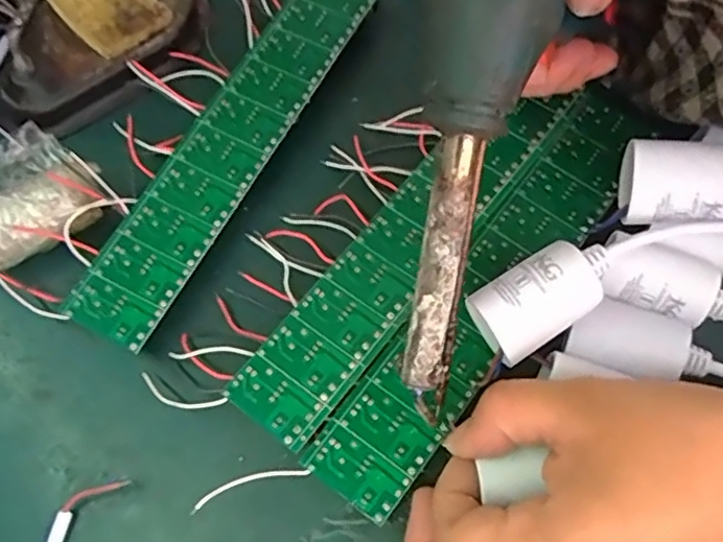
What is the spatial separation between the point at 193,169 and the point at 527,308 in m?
0.156

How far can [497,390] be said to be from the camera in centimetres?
21.3

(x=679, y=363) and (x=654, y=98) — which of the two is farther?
(x=654, y=98)

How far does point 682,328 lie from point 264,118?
196mm

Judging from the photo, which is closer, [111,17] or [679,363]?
[679,363]

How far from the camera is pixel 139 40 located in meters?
0.314

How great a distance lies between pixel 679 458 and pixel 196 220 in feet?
0.668

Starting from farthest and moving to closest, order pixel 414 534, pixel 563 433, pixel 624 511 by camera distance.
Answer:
pixel 414 534, pixel 563 433, pixel 624 511

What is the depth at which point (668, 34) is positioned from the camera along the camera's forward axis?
0.864 ft

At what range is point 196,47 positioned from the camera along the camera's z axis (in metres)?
0.328

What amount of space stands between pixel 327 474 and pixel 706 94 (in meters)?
0.199

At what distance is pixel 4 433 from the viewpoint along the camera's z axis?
0.260 metres

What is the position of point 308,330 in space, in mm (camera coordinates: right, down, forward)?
(-20, 23, 248)

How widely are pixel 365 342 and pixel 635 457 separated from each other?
0.106 m

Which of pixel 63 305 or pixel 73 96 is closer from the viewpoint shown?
pixel 63 305

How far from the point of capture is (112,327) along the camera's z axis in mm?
259

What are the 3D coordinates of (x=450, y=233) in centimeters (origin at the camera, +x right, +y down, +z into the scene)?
(2.8, -1.1, 19.8)

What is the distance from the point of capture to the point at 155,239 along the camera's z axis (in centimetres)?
27.4

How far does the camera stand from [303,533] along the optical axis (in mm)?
234

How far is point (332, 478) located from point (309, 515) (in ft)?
0.069

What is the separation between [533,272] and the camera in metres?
0.222

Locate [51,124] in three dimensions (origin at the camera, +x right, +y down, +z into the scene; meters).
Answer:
(-0.143, -0.067, 0.311)

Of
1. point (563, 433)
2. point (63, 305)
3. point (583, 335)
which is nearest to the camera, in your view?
point (563, 433)
